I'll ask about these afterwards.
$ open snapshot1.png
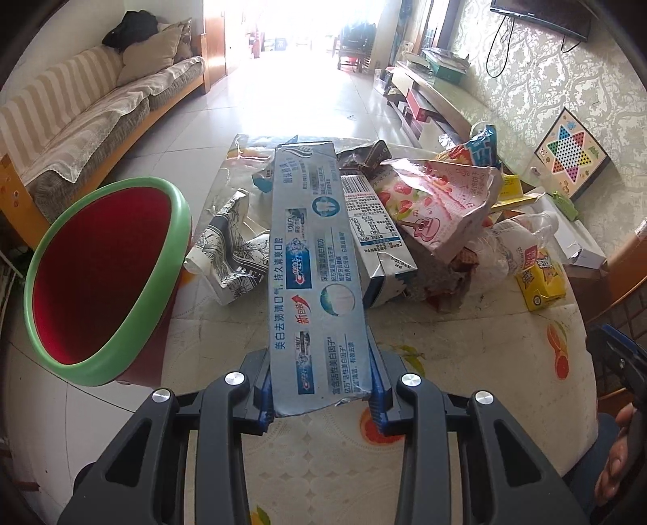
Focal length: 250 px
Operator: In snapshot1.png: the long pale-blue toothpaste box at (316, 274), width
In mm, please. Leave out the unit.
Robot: 37
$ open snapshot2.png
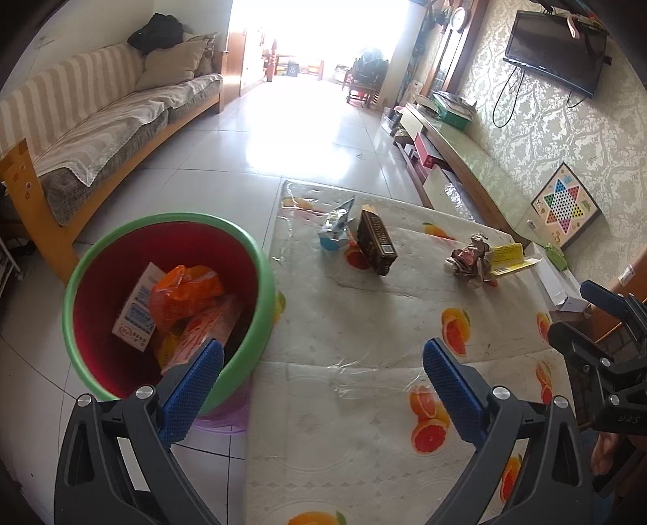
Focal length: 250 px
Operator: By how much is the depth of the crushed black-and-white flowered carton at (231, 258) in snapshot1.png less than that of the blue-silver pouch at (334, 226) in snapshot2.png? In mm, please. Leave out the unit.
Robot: 123
